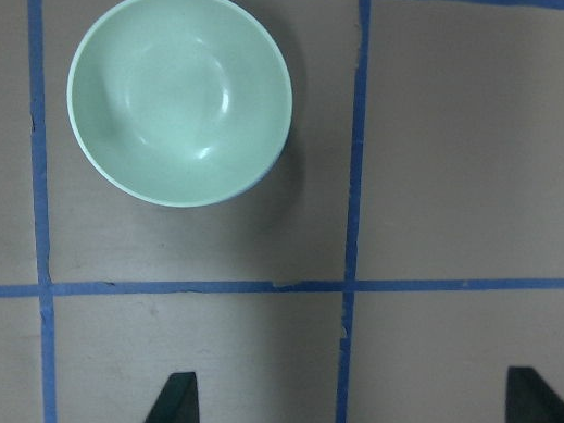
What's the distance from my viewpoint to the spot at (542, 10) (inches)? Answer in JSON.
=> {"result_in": 15.5}
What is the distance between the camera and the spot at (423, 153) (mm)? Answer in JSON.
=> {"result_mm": 409}
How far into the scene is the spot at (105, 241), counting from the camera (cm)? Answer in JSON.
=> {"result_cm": 40.2}
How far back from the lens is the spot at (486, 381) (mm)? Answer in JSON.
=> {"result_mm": 450}
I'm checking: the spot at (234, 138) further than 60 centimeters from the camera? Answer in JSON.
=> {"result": false}
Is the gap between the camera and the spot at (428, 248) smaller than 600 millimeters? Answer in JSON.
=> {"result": true}
